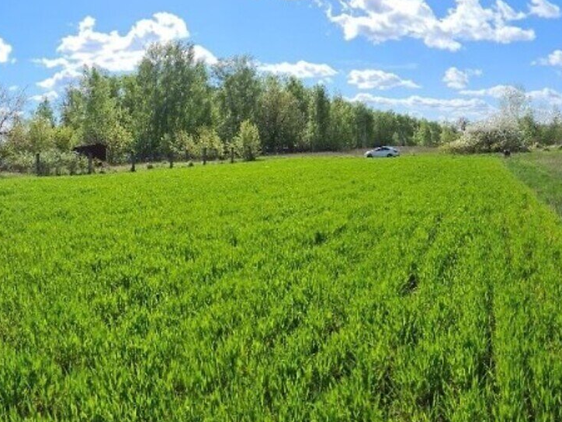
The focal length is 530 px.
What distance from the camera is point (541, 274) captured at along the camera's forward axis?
28.2 ft

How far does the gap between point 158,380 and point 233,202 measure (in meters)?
14.5

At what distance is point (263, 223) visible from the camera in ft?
45.7

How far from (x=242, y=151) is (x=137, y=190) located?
48689 mm

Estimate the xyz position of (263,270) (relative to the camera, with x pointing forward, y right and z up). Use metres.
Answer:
(8.77, -0.34, -0.98)

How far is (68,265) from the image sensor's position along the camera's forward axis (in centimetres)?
899

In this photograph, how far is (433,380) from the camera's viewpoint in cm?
486

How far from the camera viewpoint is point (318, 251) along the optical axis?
405 inches

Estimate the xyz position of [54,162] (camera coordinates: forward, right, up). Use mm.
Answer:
(51321, -23112, 4839)

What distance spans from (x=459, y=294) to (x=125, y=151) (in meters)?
64.4

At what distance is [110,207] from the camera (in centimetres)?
1805

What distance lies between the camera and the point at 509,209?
1664 centimetres

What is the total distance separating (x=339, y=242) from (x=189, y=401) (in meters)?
7.40

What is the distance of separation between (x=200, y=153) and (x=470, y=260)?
64.5 m

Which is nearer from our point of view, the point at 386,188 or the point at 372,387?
the point at 372,387

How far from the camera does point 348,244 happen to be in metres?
11.1

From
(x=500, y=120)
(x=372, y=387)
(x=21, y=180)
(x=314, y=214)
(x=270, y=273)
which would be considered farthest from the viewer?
(x=500, y=120)

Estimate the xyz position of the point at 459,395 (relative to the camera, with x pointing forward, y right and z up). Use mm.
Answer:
(4543, 1426, -1516)

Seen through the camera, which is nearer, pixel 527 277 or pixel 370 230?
pixel 527 277

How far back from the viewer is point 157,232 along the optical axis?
12554 millimetres

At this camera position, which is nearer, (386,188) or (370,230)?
(370,230)

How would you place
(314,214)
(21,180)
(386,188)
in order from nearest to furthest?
1. (314,214)
2. (386,188)
3. (21,180)

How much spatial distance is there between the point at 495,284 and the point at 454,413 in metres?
4.23
